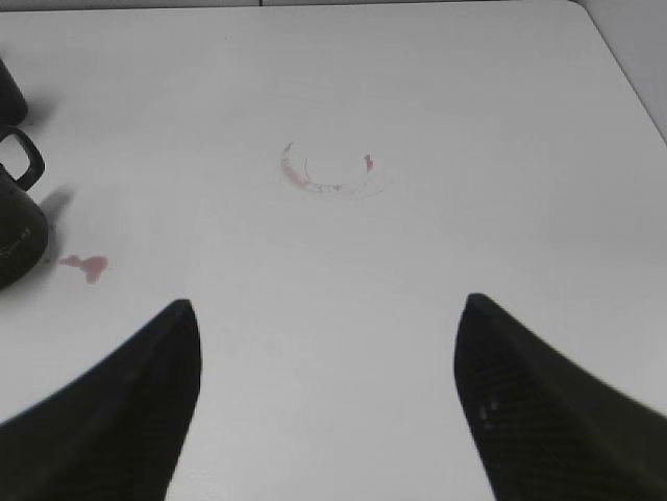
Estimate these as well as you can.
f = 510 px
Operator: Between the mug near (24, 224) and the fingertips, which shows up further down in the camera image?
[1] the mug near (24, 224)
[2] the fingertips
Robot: 2
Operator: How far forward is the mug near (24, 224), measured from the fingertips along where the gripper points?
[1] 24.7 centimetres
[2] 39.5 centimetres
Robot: 1
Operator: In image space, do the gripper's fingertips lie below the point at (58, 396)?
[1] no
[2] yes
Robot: 1
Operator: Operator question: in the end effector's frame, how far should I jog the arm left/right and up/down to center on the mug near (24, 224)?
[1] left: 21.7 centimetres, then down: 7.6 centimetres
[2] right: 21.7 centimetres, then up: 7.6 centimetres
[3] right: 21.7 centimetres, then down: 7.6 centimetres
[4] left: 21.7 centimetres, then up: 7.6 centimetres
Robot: 1
